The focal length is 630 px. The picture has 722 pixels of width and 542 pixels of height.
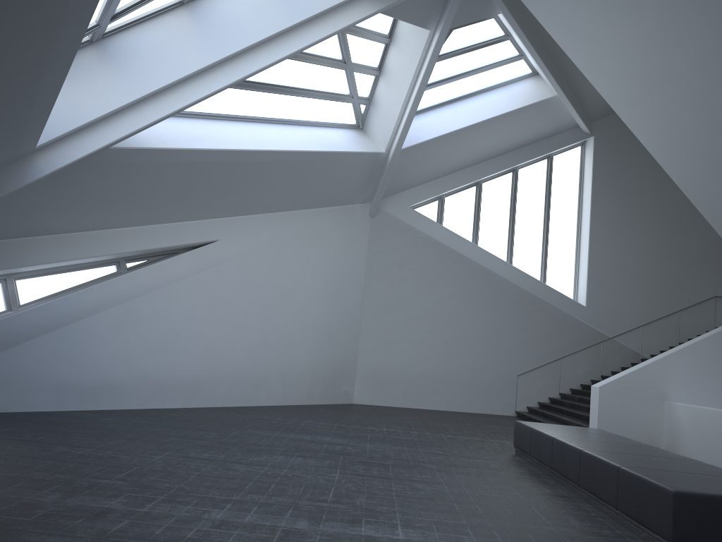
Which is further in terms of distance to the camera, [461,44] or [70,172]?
[461,44]

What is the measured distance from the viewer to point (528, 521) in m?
6.09

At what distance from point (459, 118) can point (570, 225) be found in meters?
6.10

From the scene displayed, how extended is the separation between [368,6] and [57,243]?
7084mm

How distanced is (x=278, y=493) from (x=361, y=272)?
1255 cm

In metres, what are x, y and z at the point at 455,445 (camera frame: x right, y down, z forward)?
(1.68, 3.12, 11.18)

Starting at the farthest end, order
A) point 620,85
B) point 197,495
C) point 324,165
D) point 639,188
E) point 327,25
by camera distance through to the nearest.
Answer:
point 639,188
point 324,165
point 620,85
point 327,25
point 197,495

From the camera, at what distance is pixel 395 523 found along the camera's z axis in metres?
5.56

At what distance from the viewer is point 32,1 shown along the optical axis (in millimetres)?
4200

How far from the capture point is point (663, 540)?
5415 mm

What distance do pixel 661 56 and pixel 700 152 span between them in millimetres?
2648

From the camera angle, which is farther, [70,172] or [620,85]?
[620,85]

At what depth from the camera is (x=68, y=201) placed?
10606 millimetres

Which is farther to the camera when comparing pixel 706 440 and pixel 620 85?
pixel 620 85

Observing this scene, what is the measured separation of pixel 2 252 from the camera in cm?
1020

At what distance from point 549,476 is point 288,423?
5231mm

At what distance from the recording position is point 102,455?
23.9ft

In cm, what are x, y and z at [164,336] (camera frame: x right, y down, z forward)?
(-393, 132, 1253)

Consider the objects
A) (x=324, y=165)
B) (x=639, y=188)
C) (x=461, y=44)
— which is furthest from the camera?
(x=639, y=188)

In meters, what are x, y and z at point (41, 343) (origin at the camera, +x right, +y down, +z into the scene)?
(-5.31, 1.20, 10.40)

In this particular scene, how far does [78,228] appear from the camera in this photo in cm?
1124

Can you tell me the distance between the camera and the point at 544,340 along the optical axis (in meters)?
20.1

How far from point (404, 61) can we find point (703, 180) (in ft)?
23.7
